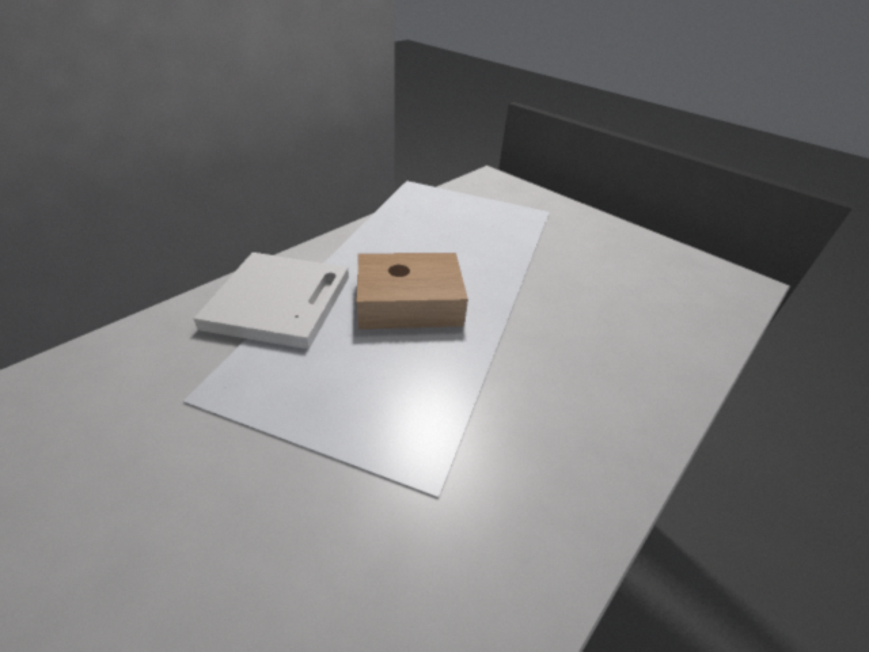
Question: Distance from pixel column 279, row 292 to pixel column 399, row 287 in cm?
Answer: Around 15.4 cm.

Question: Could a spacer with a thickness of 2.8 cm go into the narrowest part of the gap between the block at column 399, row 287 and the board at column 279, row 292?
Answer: No.

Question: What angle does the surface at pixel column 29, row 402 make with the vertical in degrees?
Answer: Around 90 degrees.

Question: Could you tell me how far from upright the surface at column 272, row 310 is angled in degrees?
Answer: Around 90 degrees.

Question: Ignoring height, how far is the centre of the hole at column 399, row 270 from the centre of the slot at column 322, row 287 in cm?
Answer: Around 9.7 cm.

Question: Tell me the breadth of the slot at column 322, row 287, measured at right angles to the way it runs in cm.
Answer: Around 1.6 cm.

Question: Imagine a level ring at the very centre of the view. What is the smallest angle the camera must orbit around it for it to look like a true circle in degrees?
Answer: Around 49 degrees.

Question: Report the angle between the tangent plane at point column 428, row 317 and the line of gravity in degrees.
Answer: Around 0 degrees.

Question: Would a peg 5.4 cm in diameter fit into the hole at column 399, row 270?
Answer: No.

